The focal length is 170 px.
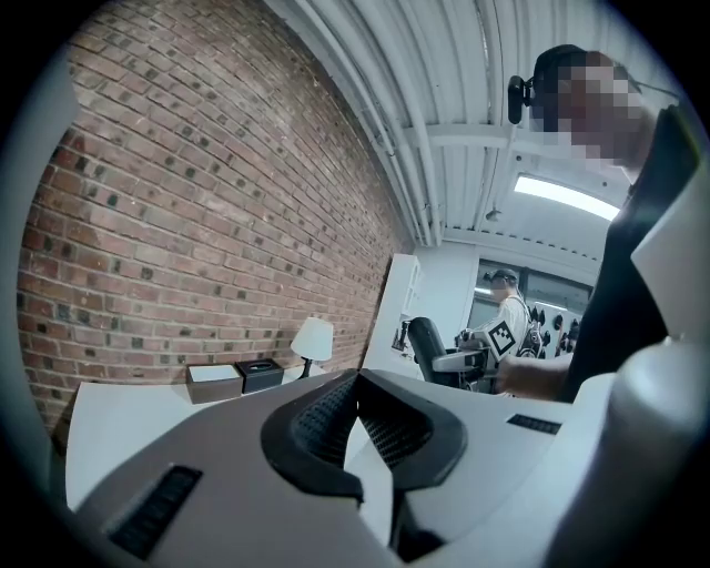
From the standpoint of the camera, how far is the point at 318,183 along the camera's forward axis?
88.1cm

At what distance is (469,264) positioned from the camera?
105.35 inches

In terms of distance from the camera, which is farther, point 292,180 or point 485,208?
point 485,208

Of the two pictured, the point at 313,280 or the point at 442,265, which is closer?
the point at 313,280

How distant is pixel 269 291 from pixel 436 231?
249.5 centimetres

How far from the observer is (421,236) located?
8.967 feet

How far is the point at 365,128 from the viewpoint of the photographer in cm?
111.7

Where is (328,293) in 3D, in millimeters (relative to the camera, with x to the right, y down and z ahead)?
(-187, 72, 1163)

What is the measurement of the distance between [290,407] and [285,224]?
2.760 ft

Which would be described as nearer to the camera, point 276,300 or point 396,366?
point 276,300

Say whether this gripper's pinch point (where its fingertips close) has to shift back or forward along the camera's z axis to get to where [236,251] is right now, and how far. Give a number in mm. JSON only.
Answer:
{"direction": "forward", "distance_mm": 477}

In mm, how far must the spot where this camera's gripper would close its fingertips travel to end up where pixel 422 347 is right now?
237

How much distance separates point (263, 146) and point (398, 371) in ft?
7.280

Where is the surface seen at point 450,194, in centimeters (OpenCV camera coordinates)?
(140.6, -130.9, 209.9)

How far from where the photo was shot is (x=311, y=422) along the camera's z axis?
0.064 m

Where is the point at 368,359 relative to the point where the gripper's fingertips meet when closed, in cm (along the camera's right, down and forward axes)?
(14.3, 81.3, 167.1)

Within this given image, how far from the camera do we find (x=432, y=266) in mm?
2904

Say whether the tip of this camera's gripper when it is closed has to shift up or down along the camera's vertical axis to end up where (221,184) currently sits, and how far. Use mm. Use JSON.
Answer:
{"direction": "up", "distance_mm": 421}

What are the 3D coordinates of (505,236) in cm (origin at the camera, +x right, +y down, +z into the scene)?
(282.1, -87.8, 246.7)

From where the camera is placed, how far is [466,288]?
2.589 metres

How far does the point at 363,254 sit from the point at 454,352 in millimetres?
1244

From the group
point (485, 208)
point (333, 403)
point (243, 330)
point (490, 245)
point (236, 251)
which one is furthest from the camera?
point (490, 245)

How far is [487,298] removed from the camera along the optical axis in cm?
252.7

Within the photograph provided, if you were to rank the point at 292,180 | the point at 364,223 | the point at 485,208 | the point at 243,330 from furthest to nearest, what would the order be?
1. the point at 485,208
2. the point at 364,223
3. the point at 292,180
4. the point at 243,330

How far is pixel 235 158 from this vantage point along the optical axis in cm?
47.7

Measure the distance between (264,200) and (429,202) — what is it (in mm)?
1899

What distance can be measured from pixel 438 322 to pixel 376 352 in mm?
1431
